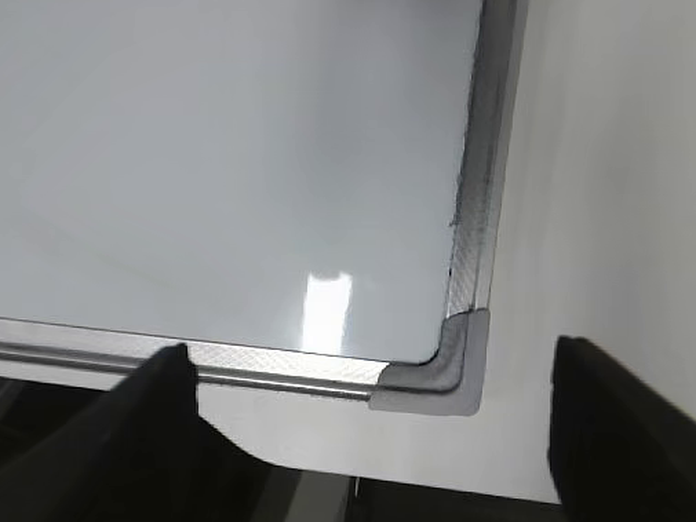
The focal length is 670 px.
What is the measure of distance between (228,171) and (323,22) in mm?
75

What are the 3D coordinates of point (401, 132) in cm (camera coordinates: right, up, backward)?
(2.3, 5.5, -28.8)

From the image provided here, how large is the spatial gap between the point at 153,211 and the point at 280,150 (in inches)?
2.43

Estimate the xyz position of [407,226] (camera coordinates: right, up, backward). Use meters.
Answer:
(0.026, 0.015, -0.293)

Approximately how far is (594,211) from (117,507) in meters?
0.249

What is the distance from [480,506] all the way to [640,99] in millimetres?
618

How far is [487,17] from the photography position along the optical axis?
0.913 feet

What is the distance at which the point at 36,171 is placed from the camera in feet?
0.985

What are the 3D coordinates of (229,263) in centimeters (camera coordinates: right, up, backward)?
(-5.2, -0.1, -30.0)

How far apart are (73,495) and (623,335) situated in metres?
0.267

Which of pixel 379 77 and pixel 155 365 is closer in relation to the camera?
pixel 155 365

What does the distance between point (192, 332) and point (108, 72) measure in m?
0.118

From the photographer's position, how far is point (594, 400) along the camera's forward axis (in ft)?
0.323

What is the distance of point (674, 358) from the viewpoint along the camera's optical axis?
29.7cm

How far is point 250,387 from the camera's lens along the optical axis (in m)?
0.307

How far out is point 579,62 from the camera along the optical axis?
11.12 inches

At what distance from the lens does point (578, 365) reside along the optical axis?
0.105 m

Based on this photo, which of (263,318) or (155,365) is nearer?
(155,365)

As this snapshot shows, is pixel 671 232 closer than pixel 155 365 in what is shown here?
No

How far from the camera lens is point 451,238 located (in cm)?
29.2

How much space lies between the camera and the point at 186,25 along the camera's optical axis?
28.8cm
